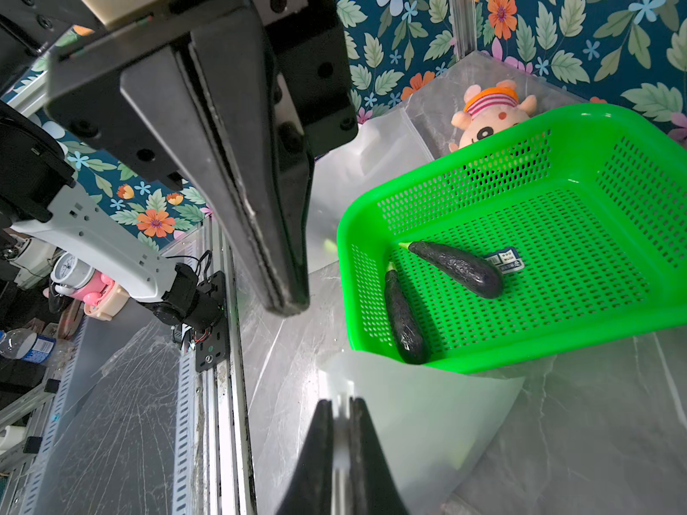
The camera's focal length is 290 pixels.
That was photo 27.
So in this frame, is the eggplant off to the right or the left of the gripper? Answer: right
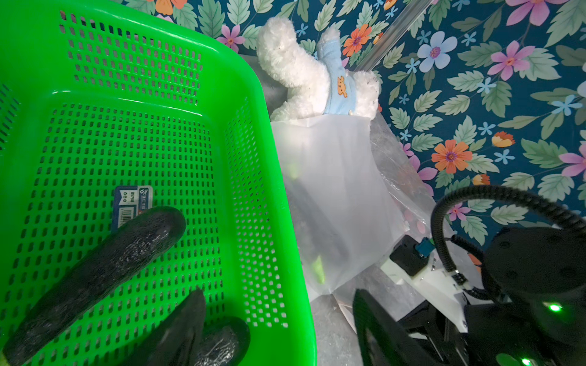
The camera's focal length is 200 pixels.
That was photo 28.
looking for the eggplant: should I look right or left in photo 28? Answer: left
